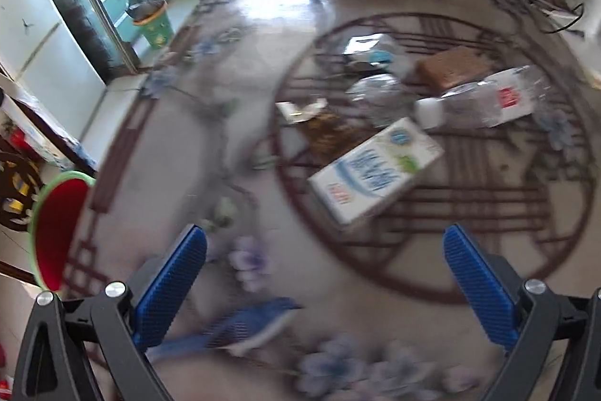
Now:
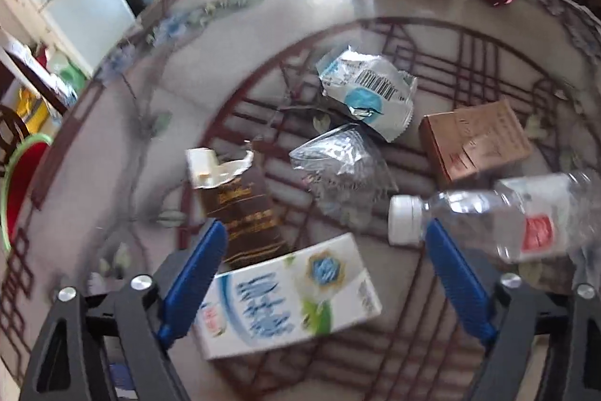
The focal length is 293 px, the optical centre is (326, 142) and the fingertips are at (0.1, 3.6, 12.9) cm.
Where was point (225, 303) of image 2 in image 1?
[345, 178]
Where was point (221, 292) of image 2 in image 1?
[340, 172]
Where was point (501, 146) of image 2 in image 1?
[469, 68]
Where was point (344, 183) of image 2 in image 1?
[385, 103]
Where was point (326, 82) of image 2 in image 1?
[352, 53]
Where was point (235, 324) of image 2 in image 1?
[357, 188]
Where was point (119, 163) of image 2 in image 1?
[198, 143]
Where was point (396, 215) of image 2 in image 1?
[423, 108]
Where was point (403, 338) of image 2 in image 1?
[458, 188]
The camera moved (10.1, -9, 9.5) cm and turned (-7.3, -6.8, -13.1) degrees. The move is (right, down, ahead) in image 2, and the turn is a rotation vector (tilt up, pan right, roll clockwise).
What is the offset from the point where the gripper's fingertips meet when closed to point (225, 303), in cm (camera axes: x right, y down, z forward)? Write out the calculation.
Match in image 1: (345, 178)
Lens distortion: too large to triangulate
Depth ≈ 14.7 cm
Right of the camera ≈ -6.0 cm
Down from the camera ≈ 9.5 cm
Offset = (right, down, depth) - fingertips = (-6.0, 9.5, 14.7) - (0.1, 3.6, 12.9) = (-6.1, 5.9, 1.8) cm
Between the fingers? no
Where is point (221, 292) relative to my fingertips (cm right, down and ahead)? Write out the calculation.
Match in image 1: (340, 172)
Lens distortion: too large to triangulate
Depth ≈ 15.0 cm
Right of the camera ≈ -6.2 cm
Down from the camera ≈ 8.9 cm
Offset = (right, down, depth) - fingertips = (-6.2, 8.9, 15.0) - (0.1, 3.6, 12.9) = (-6.3, 5.3, 2.1) cm
Between the fingers? no
